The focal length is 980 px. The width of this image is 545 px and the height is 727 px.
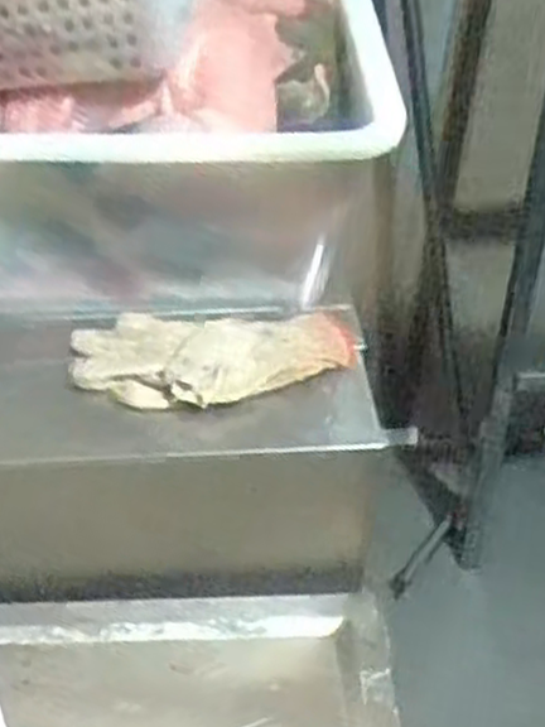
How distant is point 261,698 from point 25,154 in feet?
1.25

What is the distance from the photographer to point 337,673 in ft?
2.16

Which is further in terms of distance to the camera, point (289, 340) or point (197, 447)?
point (289, 340)

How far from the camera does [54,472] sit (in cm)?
62.7

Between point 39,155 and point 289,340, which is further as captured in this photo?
point 289,340

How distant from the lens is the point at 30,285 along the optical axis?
0.73 metres

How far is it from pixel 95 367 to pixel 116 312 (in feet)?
0.24

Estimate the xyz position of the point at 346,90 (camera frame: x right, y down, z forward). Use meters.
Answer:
(0.045, -0.176, 0.699)

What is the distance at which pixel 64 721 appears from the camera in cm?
60.9

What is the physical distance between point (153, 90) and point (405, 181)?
42.05 inches

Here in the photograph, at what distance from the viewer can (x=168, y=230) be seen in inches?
27.11

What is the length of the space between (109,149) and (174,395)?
160 millimetres

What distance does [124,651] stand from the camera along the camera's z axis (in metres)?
0.66

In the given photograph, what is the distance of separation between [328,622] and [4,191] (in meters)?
0.37

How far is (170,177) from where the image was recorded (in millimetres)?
640

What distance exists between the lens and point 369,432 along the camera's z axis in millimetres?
652

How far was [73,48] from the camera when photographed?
0.62 m

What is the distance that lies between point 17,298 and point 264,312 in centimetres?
18.8

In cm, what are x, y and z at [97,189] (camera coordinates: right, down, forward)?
(-11.5, -11.0, 65.3)

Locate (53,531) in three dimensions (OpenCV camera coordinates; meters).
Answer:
(-0.152, 0.116, 0.661)
